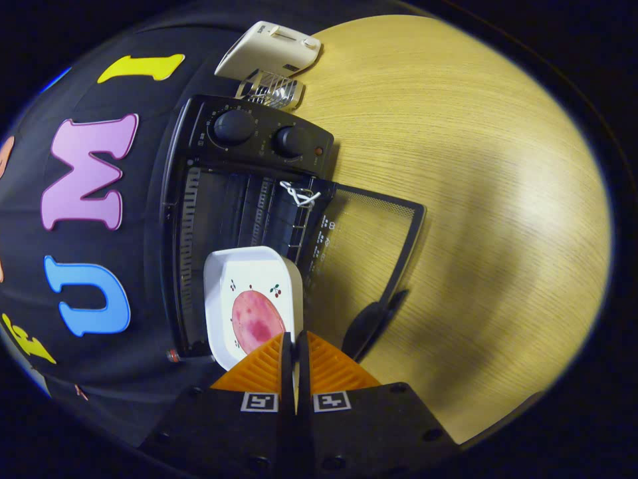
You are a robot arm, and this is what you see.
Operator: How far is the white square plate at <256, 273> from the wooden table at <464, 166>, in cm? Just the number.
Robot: 22.6
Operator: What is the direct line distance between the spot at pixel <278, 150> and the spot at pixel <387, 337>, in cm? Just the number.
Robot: 26.6
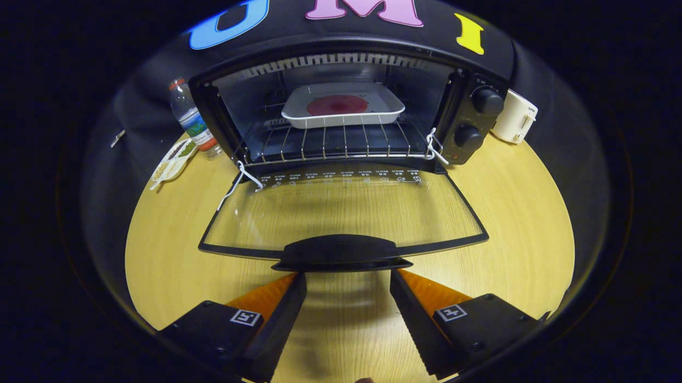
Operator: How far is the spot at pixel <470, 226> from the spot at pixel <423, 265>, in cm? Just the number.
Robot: 8.9
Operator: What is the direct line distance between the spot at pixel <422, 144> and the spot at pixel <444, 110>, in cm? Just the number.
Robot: 5.9
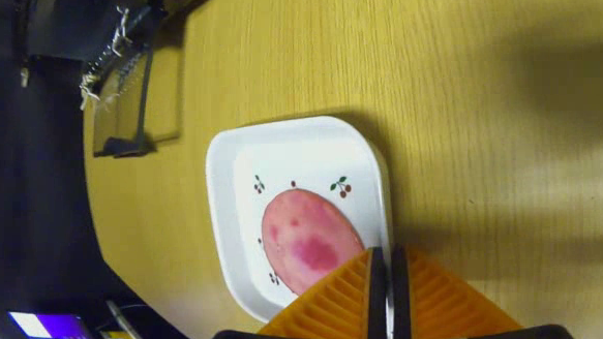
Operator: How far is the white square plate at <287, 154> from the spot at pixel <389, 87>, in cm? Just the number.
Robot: 8.2
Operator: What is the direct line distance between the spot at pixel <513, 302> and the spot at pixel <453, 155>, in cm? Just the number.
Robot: 9.4
